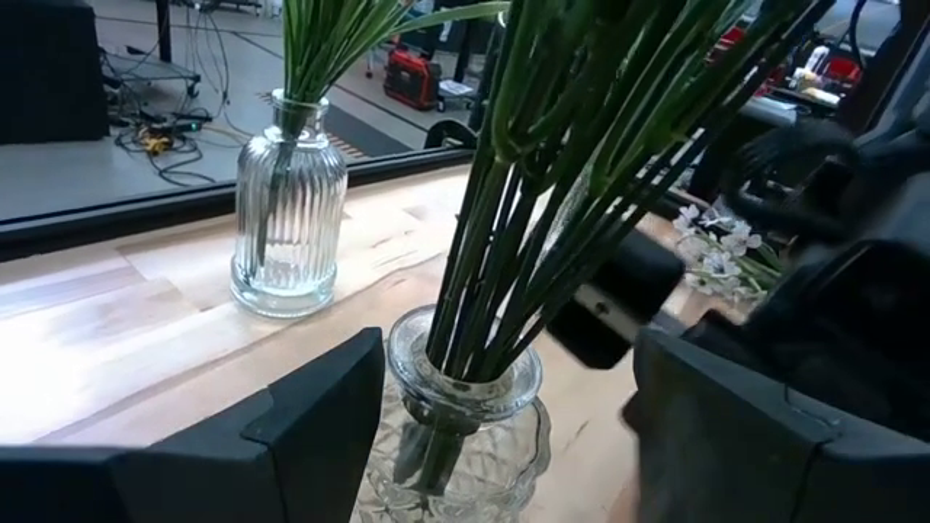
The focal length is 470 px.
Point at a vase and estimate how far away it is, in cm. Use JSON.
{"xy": [292, 164], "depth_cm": 25.8}
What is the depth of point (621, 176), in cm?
9.7
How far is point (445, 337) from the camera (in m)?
0.121
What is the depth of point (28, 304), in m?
0.250
